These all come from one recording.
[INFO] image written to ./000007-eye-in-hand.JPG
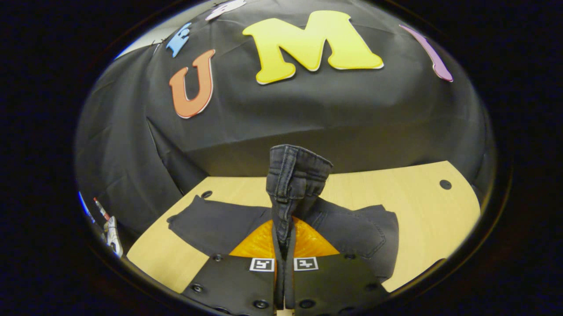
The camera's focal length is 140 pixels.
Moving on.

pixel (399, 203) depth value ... 23.3 centimetres.
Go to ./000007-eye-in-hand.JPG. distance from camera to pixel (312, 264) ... 5.9 centimetres.
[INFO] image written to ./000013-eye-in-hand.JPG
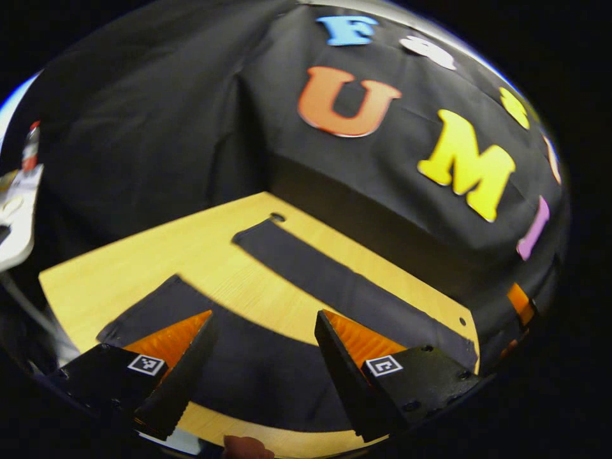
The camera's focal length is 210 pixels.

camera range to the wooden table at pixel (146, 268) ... 24.4 centimetres.
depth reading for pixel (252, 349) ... 21.9 centimetres.
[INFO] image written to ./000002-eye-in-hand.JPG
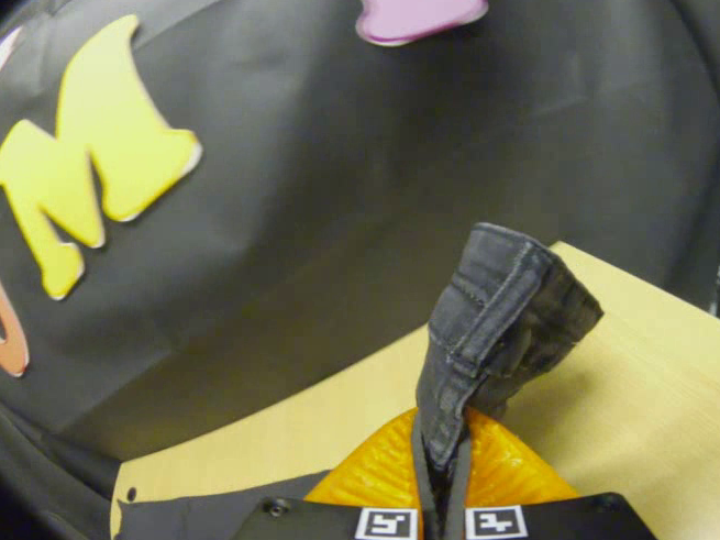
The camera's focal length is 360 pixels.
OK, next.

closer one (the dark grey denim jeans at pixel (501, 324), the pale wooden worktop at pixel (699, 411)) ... The dark grey denim jeans.
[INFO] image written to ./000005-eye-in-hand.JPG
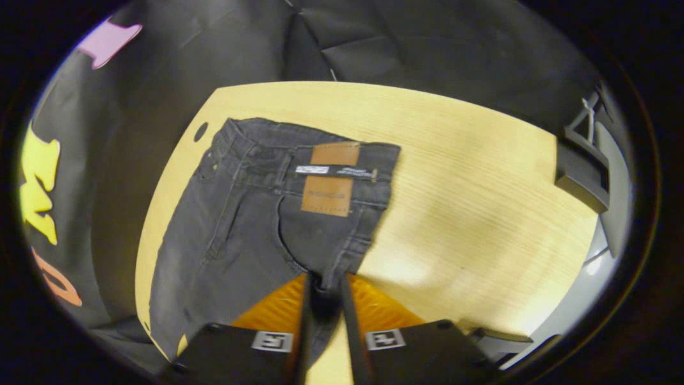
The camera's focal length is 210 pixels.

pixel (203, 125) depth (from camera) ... 37.8 centimetres.
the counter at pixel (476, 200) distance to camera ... 12.5 centimetres.
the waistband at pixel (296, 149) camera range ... 20.3 centimetres.
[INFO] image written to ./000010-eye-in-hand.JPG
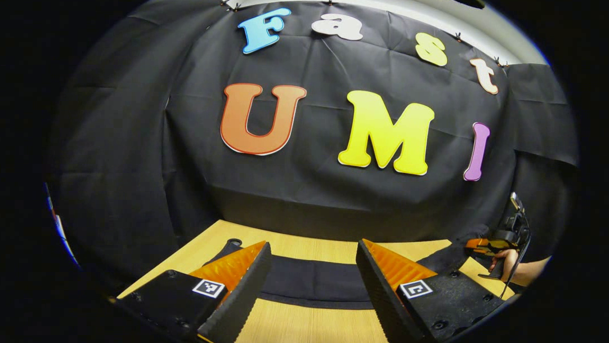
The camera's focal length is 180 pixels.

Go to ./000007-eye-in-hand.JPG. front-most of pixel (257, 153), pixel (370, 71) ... Pixel (370, 71).
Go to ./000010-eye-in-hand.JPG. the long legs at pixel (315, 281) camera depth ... 40.9 centimetres.
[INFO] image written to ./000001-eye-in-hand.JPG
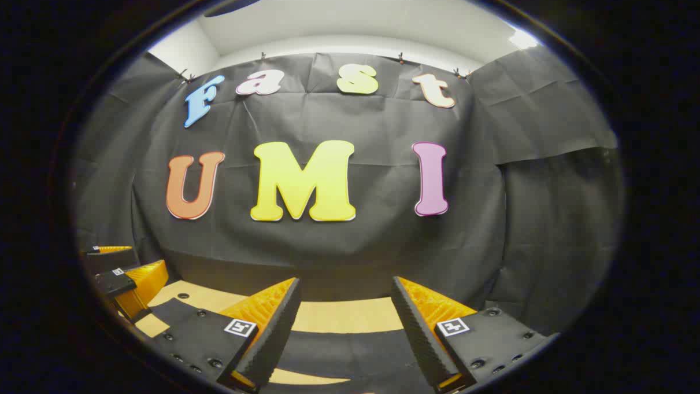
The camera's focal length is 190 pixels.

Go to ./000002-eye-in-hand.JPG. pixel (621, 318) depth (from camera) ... 27.6 centimetres.
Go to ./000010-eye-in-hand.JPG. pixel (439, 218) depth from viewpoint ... 58.5 centimetres.
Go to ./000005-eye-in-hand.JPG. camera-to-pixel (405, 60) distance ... 59.7 centimetres.
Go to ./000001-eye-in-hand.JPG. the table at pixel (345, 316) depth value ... 52.4 centimetres.
